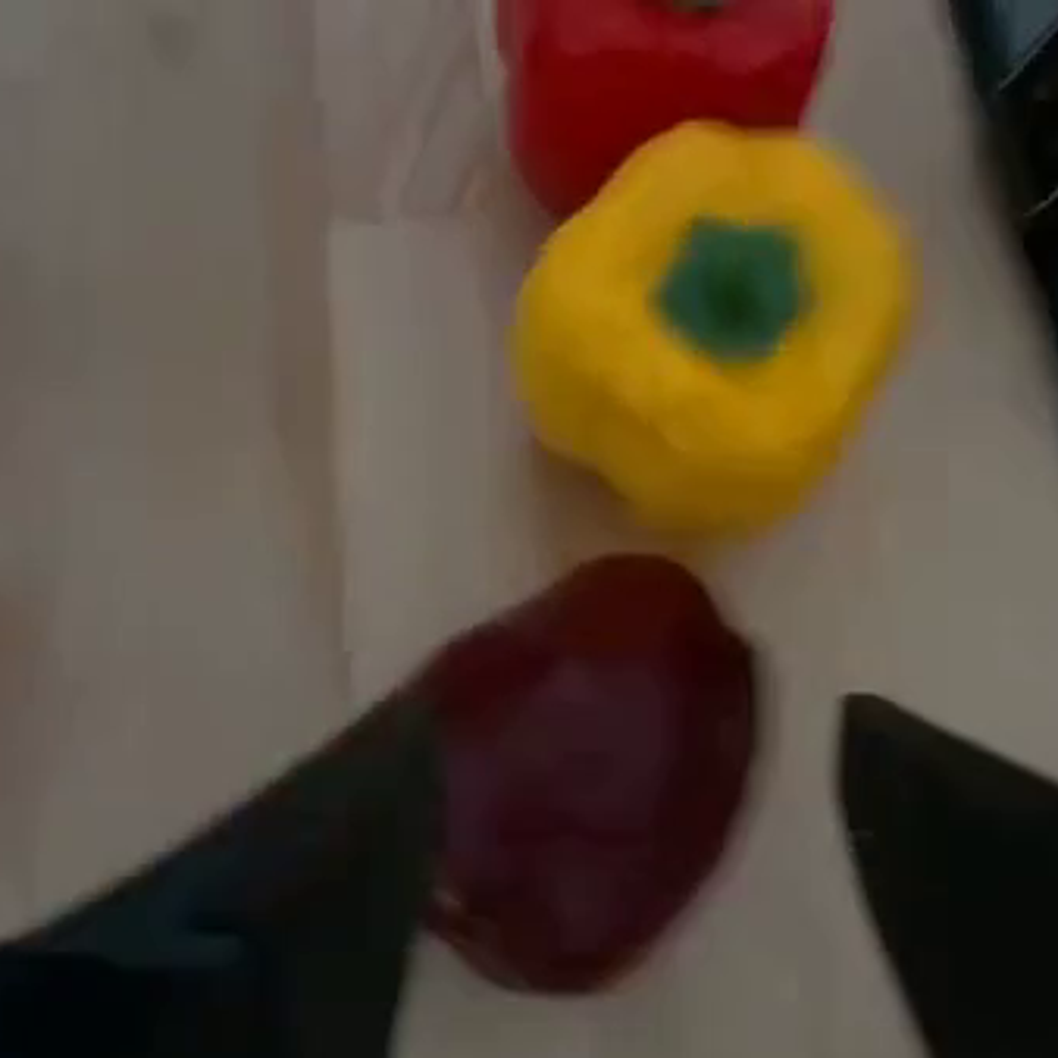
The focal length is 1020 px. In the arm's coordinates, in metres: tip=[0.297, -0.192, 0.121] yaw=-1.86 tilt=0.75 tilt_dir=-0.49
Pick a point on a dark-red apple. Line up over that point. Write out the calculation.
Dark-red apple: pixel (596, 768)
Going straight down, the gripper lands at: (557, 823)
Offset right in the picture ≈ 0.006 m
Offset up in the picture ≈ 0.009 m
Picture right, in the arm's axes = (cos(yaw), sin(yaw)) = (cos(-1.86), sin(-1.86)) = (-0.285, -0.958)
Picture up, in the arm's axes = (-sin(yaw), cos(yaw)) = (0.958, -0.285)
Move = offset right × picture right + offset up × picture up = 0.006 × (-0.285, -0.958) + 0.009 × (0.958, -0.285) = (0.007, -0.008) m
Target = tip + move = (0.297, -0.192) + (0.007, -0.008) = (0.304, -0.200) m
Length of the move = √(0.007² + (-0.008)²) = 0.011 m
Lined up before moving (within 0.02 m)? 0.011 < 0.02, so yes
